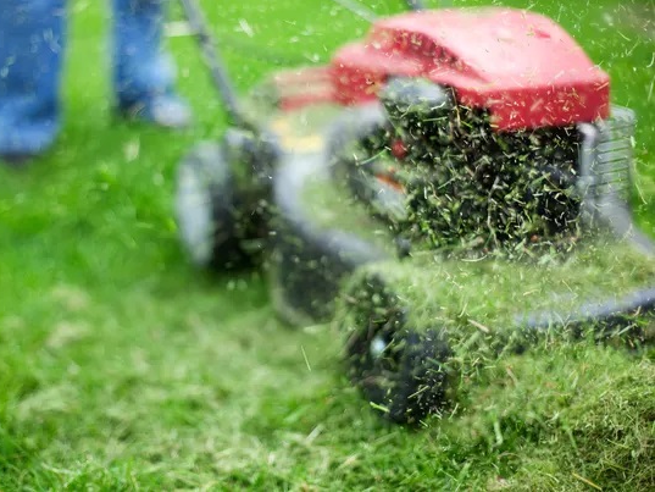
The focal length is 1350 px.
| the mower rear wheel at pixel 210,210 measured length | 0.20 metres |
| Euclidean the mower engine at pixel 488,126–the white plastic part at pixel 195,213 | 0.70 metres |
| the mower rear wheel at pixel 210,210 depth from viewpoint | 2.10 metres |
| the white plastic part at pixel 195,213 length estimate | 0.17 metres |
| dist the shoe at pixel 160,111 to the mower wheel at pixel 394,355 | 1.17 metres |
| longest extent of the mower wheel at pixel 394,355 | 0.19 metres |
| nearer of the shoe at pixel 160,111 and the mower wheel at pixel 394,355 | the mower wheel |
